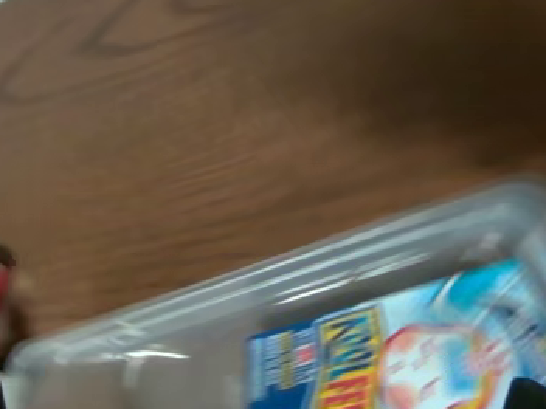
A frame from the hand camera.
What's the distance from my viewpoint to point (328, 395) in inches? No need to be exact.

about 11 inches

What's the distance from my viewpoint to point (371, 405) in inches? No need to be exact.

about 10 inches

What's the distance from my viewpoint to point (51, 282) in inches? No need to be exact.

about 17 inches

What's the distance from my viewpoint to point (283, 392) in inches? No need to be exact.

about 12 inches

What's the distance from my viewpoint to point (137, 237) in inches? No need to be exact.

about 16 inches

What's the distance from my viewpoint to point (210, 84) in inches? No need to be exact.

about 16 inches

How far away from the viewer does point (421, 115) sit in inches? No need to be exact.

about 14 inches

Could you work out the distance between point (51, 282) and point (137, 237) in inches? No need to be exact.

about 4 inches

